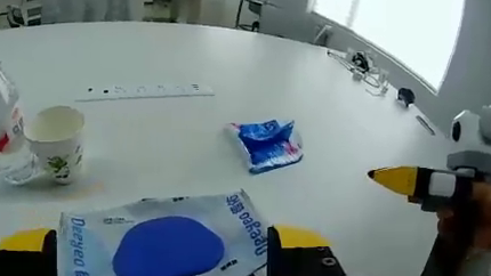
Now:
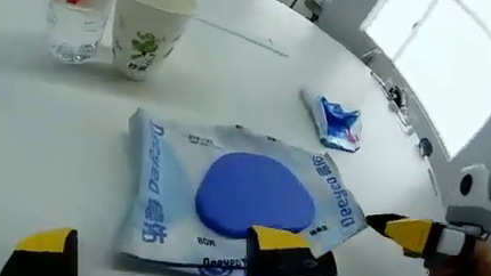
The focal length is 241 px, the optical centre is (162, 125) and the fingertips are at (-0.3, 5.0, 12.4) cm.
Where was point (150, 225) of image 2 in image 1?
out of view
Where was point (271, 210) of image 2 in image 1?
[178, 259]
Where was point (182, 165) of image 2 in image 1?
[101, 242]
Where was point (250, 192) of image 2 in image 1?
[156, 249]
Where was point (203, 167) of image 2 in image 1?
[117, 239]
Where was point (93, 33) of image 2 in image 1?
[23, 162]
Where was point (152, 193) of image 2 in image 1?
[78, 267]
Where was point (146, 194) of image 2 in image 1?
[73, 269]
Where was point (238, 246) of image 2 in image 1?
out of view
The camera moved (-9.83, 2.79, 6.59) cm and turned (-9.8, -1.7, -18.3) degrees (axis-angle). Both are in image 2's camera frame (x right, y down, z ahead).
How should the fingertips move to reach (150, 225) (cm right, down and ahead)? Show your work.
Match in image 1: out of view, so can't triangulate
Depth ≈ 12.6 cm
Right of the camera ≈ -0.7 cm
Down from the camera ≈ 5.6 cm
Offset = (right, down, depth) - fingertips = (-0.7, 5.6, 12.6) - (-0.3, 5.0, 12.4) = (-0.4, 0.6, 0.2) cm
Between the fingers? yes
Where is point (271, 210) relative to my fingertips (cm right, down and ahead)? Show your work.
Match in image 1: (178, 259)
Lens distortion: too large to triangulate
Depth ≈ 16.0 cm
Right of the camera ≈ 8.2 cm
Down from the camera ≈ 6.4 cm
Offset = (right, down, depth) - fingertips = (8.2, 6.4, 16.0) - (-0.3, 5.0, 12.4) = (8.5, 1.4, 3.6) cm
Between the fingers? no
